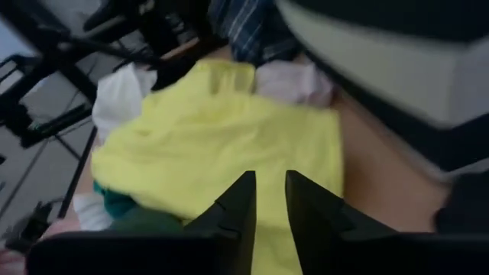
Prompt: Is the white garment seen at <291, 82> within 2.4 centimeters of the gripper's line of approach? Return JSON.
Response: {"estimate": false}

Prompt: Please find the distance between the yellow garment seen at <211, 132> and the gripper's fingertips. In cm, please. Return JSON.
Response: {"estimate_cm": 19.9}

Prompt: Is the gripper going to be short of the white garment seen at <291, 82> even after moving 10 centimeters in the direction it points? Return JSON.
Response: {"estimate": true}

